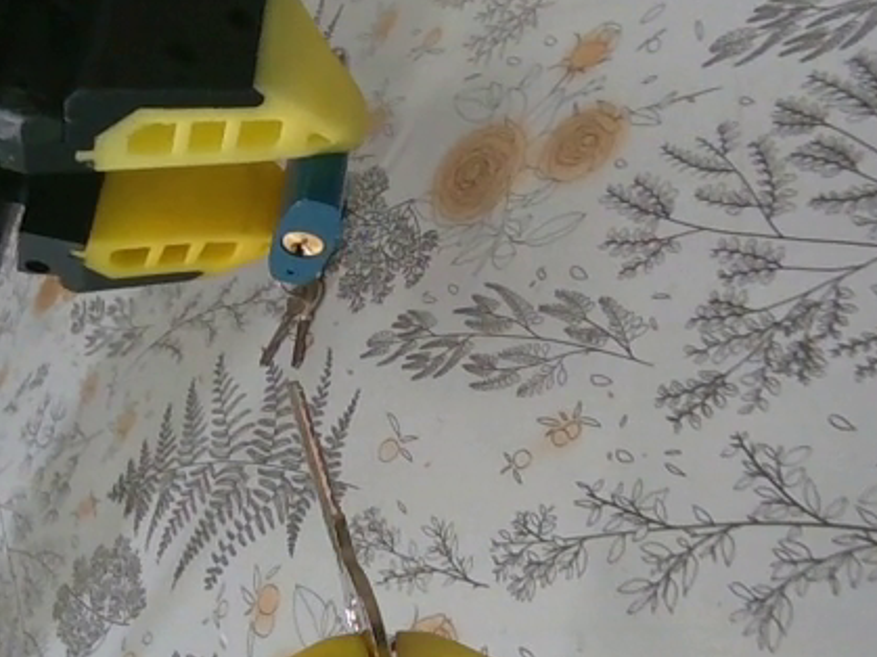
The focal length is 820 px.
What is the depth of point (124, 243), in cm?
20.4
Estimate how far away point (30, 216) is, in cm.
19.5
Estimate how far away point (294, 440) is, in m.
0.302
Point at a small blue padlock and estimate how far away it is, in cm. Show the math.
Location: (310, 227)
Edges: (282, 212), (342, 223)
Apparent size = sqrt((342 - 282)**2 + (223 - 212)**2) = 61 px
Actual size ~ 1.4 cm
Depth = focal length * actual size / apparent size = 820 * 1.4 / 61 = 18.8 cm
